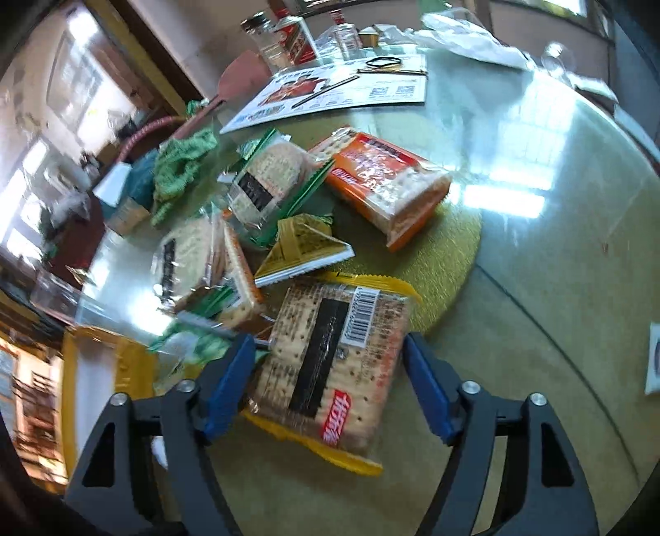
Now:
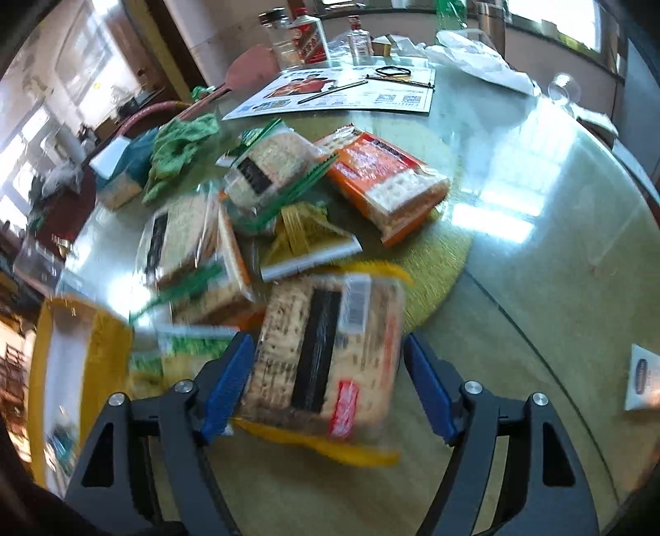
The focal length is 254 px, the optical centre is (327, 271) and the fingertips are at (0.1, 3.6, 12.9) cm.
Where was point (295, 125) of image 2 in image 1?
[292, 130]
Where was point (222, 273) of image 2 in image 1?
[234, 294]
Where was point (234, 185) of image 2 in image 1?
[237, 202]
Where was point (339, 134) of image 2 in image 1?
[335, 137]
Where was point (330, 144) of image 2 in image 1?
[327, 150]
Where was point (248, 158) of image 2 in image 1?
[247, 173]
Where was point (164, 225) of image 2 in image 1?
[173, 250]
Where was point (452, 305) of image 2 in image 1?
[463, 300]
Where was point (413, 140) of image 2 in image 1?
[413, 131]
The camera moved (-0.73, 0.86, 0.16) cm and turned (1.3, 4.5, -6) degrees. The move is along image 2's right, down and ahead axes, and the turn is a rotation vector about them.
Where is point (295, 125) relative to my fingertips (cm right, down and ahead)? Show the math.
Match in image 1: (292, 130)
Lens distortion: too large to triangulate
Estimated depth: about 26.3 cm
Right of the camera: about -3.8 cm
Down from the camera: about -17.4 cm
Offset = (right, down, depth) - fingertips = (-3.8, -17.4, 26.3) - (0.1, 3.6, 12.9) = (-3.9, -21.0, 13.4) cm
Would closing now pinch that exact spot? no
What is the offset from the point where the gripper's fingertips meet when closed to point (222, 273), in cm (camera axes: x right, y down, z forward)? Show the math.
Match in image 1: (234, 294)
Lens distortion: small
Corrected for the turn = (234, 294) rotated by (-1.3, -4.5, 6) degrees = (208, 289)
Shift in y = 289 - 273 = 16 px
Pixels from centre = 289 - 271 = 18 px
Depth = (focal length * move down - pixels from centre * move ahead) / shift = (254 * 0.86 - 18 * 0.16) / 16 = (218.44 - 2.88) / 16 = 215.56 / 16 = 13.5 cm
Right of the camera: about -5.9 cm
Down from the camera: about 0.1 cm
Offset = (right, down, depth) - fingertips = (-5.9, 0.1, 13.5) - (0.1, 3.6, 12.9) = (-6.0, -3.5, 0.6) cm
Would closing now pinch that exact spot? no
